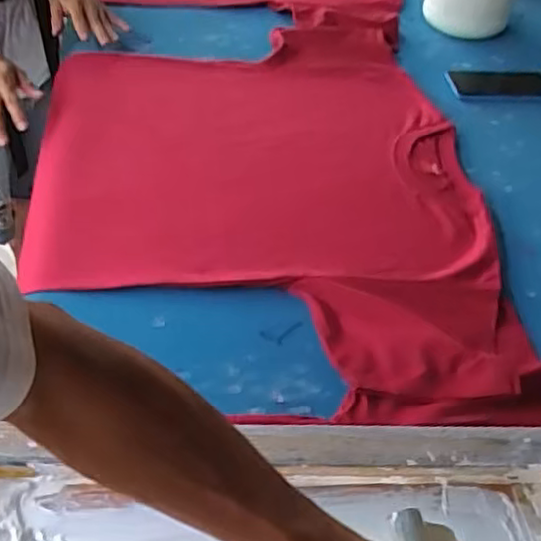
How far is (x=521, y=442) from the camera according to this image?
61.4 centimetres

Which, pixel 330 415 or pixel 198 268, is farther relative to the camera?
pixel 198 268

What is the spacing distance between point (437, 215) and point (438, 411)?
0.315 m

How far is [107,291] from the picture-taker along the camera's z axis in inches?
28.00

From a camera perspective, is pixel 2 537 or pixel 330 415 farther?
pixel 330 415

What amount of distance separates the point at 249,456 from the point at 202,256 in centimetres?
41.5

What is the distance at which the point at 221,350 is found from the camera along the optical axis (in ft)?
2.254

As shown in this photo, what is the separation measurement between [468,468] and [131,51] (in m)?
0.853

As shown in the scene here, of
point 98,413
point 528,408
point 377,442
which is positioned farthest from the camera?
point 528,408

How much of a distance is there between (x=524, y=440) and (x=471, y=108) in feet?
2.080

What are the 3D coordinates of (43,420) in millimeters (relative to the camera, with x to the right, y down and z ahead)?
(-132, 88, 369)

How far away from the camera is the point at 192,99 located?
1.021 meters

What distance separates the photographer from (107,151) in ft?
3.024

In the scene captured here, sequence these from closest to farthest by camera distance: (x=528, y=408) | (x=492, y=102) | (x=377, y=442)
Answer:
(x=377, y=442) < (x=528, y=408) < (x=492, y=102)

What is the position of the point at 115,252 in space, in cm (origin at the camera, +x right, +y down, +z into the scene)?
(-18.8, -2.1, 78.1)

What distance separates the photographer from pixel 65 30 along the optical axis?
110.2 cm

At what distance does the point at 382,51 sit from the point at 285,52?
183mm

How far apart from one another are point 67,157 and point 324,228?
1.187 ft

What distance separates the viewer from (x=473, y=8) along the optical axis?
3.996 ft

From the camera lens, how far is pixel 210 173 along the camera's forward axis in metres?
0.899

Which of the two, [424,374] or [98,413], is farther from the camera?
[424,374]

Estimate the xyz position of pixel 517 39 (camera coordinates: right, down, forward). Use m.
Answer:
(0.425, -0.400, 1.227)

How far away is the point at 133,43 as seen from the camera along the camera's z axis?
1.121 m
